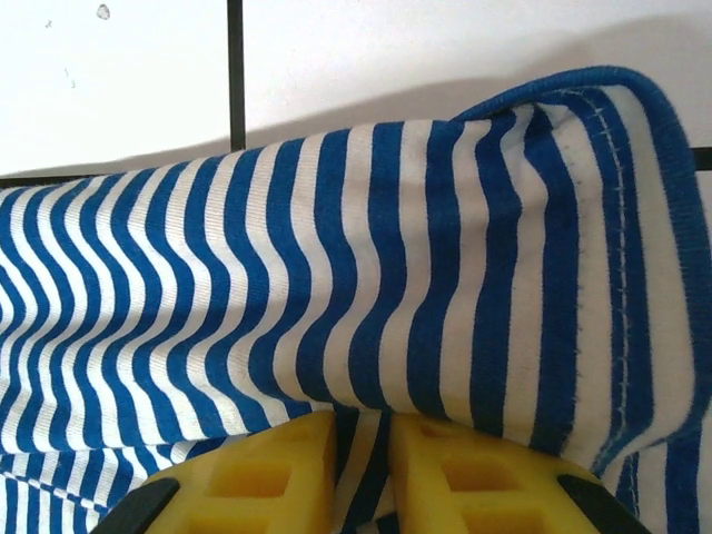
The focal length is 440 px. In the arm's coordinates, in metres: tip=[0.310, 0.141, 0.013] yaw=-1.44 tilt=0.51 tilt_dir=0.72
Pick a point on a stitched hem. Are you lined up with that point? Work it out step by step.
Stitched hem: pixel (639, 278)
Going straight down, the gripper lands at: (365, 433)
Error right in the picture ≈ 0.048 m
Error up in the picture ≈ 0.034 m
Picture right, in the arm's axes = (cos(yaw), sin(yaw)) = (cos(-1.44), sin(-1.44)) = (0.130, -0.991)
Picture up, in the arm's axes = (-sin(yaw), cos(yaw)) = (0.991, 0.130)
Move = error right · picture right + error up · picture up = 0.048 · (0.130, -0.991) + 0.034 · (0.991, 0.130) = (0.040, -0.043) m
New position = tip + move = (0.310, 0.141) + (0.040, -0.043) = (0.350, 0.098) m
Distance to move = √(0.040² + (-0.043)²) = 0.059 m
Lined up (within 0.02 m)? 0.059 ≥ 0.02, so no
